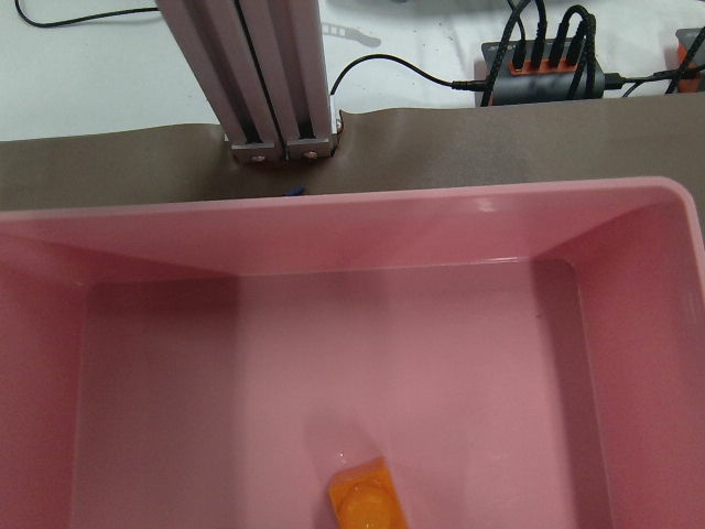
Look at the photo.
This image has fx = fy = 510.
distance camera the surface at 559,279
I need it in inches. about 12.3 in
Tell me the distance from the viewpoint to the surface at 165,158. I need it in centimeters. about 33.4 cm
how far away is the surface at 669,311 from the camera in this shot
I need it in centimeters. about 22.9 cm
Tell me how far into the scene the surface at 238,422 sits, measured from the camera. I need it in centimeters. about 29.5 cm
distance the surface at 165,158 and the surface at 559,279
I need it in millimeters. about 262 mm
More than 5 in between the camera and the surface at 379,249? yep
